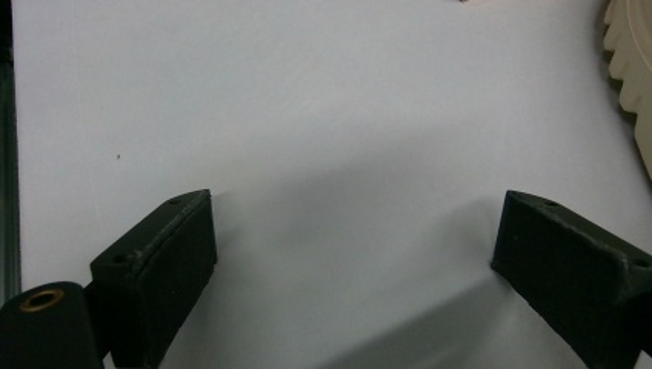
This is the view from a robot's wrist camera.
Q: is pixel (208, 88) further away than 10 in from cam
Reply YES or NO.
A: NO
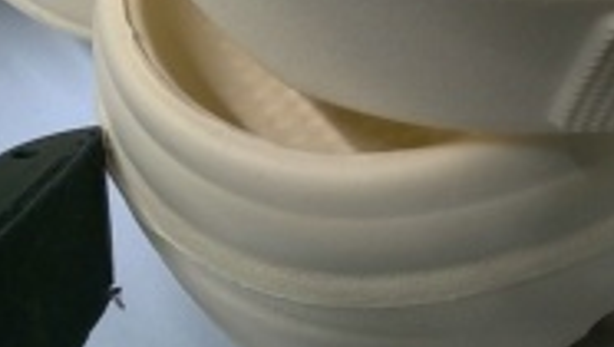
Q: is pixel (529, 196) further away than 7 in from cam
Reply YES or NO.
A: NO
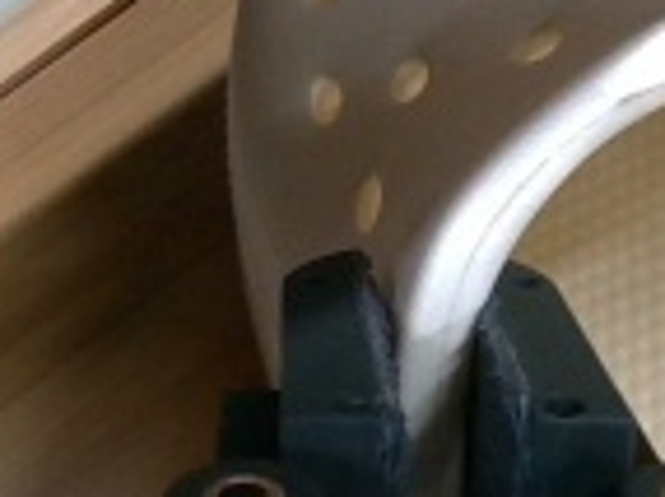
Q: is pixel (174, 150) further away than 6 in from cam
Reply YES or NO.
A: YES
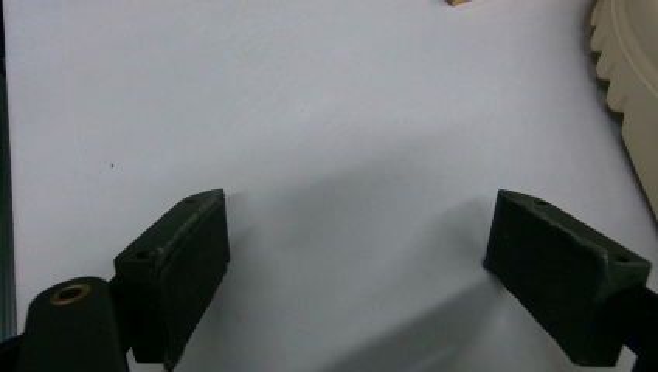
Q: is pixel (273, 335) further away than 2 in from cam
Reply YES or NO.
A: YES
